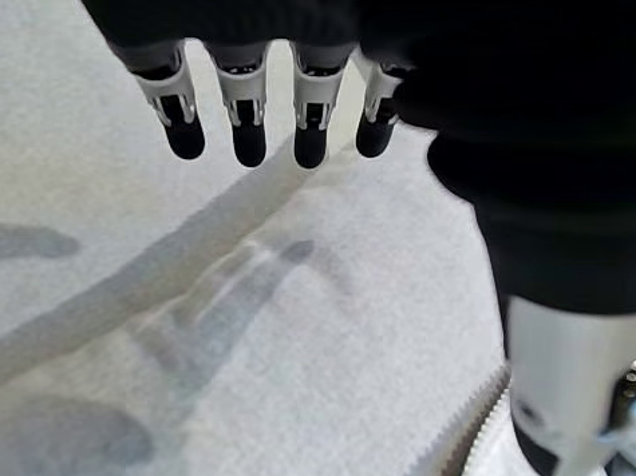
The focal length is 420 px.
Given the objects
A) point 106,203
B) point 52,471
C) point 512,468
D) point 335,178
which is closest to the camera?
point 52,471

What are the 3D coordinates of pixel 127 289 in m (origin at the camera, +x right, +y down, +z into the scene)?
(-0.139, 0.038, 0.301)

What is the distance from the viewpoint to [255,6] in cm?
6.7

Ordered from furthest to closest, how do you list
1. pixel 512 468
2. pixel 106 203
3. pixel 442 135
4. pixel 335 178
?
pixel 106 203 > pixel 335 178 > pixel 512 468 > pixel 442 135

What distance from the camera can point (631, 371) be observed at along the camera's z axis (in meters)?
0.072

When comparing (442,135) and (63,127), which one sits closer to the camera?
(442,135)

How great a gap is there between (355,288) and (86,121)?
8.44 inches

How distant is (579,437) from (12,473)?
0.587 ft

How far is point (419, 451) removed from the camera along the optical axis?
165 millimetres

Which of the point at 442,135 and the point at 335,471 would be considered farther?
the point at 335,471

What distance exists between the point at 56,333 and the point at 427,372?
10.12 inches

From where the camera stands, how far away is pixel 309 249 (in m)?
0.209

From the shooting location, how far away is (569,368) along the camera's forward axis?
7.3 cm

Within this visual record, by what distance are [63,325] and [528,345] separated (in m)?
0.311

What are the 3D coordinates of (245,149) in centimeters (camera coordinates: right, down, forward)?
(-3.2, -3.9, 18.7)

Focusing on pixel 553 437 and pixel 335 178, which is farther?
pixel 335 178

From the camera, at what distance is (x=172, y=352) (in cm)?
17.3

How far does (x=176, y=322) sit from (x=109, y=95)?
7.10 inches

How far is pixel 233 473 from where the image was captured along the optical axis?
153 mm

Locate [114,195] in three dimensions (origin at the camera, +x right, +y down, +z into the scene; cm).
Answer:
(-14.3, -2.9, 29.2)

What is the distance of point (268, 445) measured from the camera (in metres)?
0.159

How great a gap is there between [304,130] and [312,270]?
6.6 cm

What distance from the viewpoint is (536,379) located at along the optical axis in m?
0.079
